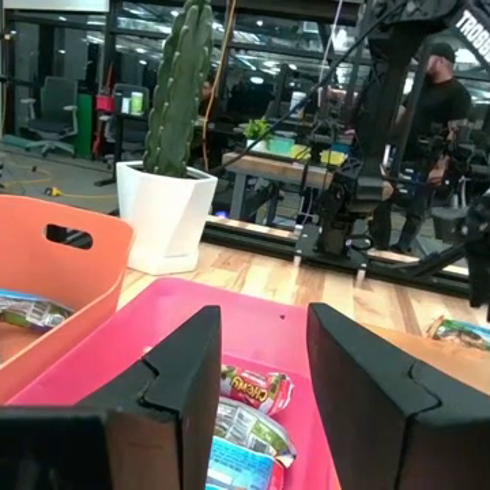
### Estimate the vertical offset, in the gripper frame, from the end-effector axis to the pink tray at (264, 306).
Down: 155mm

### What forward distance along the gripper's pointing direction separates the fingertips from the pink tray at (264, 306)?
Roughly 309mm

